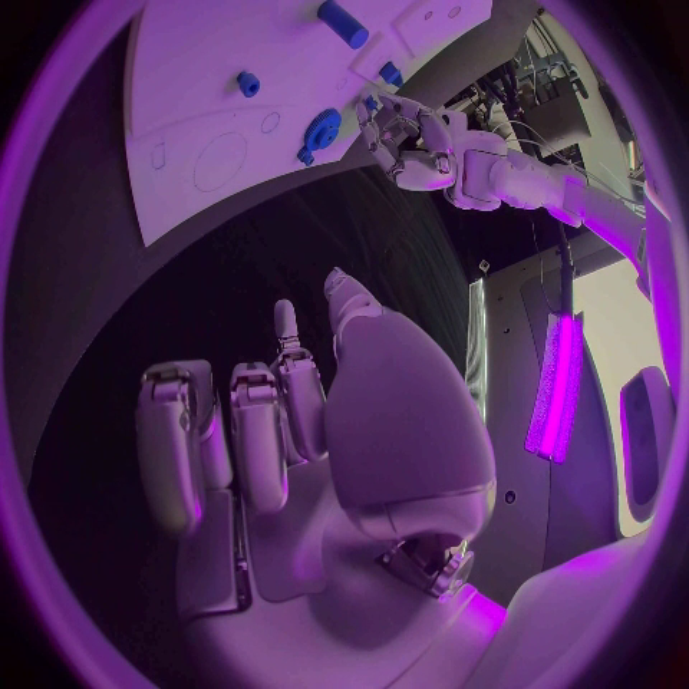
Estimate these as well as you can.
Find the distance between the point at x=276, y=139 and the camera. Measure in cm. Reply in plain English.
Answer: In camera coordinates, the point at x=276, y=139 has a depth of 17.7 cm.
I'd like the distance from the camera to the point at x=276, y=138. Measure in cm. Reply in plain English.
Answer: The camera sees the point at x=276, y=138 at a depth of 17.5 cm.
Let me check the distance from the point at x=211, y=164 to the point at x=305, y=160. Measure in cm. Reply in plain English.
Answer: Measured in 3D, the distance from the point at x=211, y=164 to the point at x=305, y=160 is 15.1 cm.
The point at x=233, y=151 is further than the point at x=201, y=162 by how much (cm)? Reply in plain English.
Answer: From the viewpoint, the point at x=233, y=151 is farther than the point at x=201, y=162 by approximately 2.1 cm.
